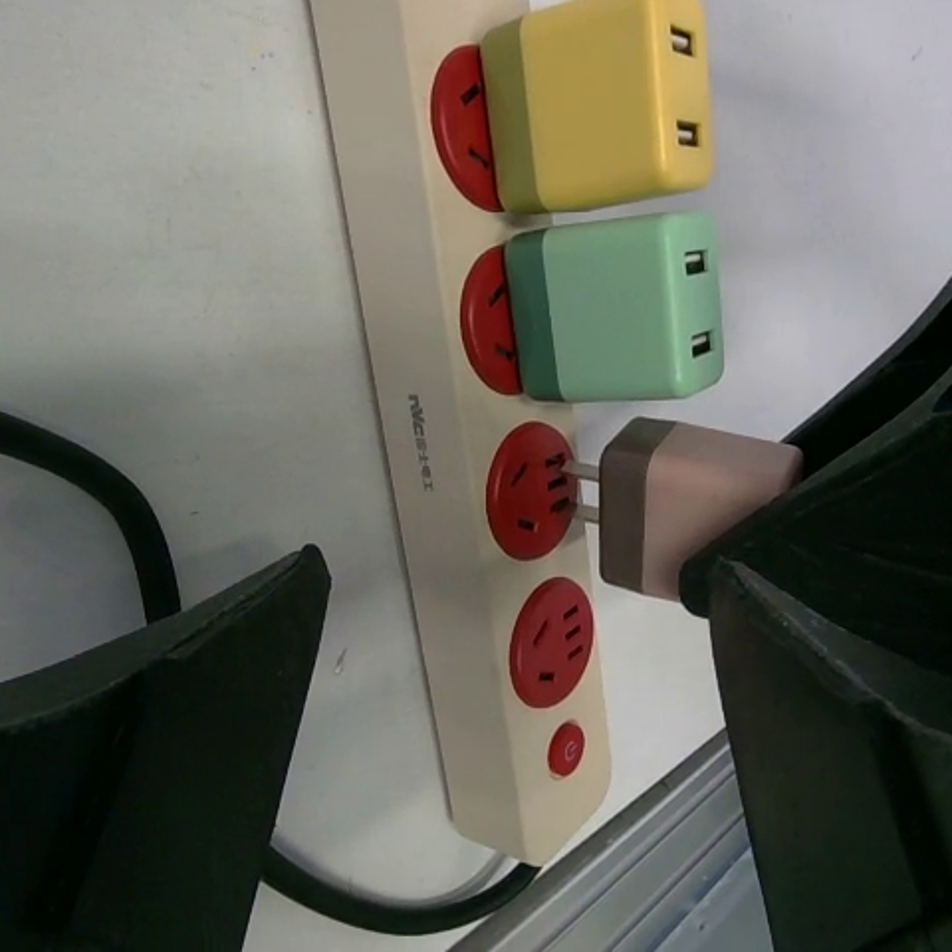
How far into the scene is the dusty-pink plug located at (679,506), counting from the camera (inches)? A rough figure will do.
7 in

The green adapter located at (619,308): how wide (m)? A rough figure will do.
0.05 m

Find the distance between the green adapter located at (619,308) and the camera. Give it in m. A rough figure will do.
0.17 m

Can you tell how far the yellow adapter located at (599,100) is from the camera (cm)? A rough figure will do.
16 cm

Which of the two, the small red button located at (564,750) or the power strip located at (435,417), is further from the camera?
the small red button

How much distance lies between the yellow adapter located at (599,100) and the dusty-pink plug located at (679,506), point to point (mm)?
90 mm

